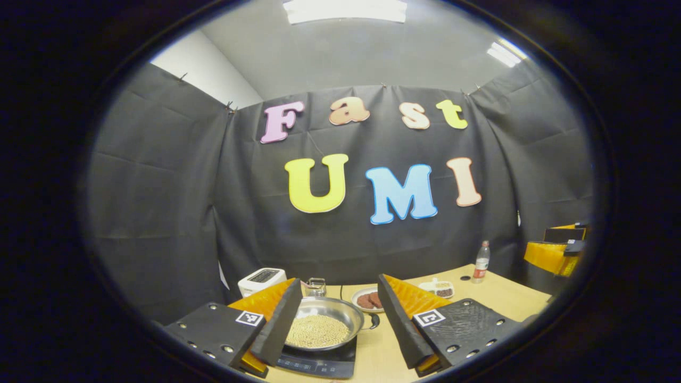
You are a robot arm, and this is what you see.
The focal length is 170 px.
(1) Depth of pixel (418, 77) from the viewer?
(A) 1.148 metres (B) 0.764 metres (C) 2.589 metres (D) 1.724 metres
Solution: D
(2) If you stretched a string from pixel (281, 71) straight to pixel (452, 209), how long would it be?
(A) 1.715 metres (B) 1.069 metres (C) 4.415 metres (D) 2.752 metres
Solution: D
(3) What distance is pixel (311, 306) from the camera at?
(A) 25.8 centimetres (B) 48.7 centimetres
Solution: B
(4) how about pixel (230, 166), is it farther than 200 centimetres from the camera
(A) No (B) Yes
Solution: A
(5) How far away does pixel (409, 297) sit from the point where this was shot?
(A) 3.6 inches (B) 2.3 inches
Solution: A
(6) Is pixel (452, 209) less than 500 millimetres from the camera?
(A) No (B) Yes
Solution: A
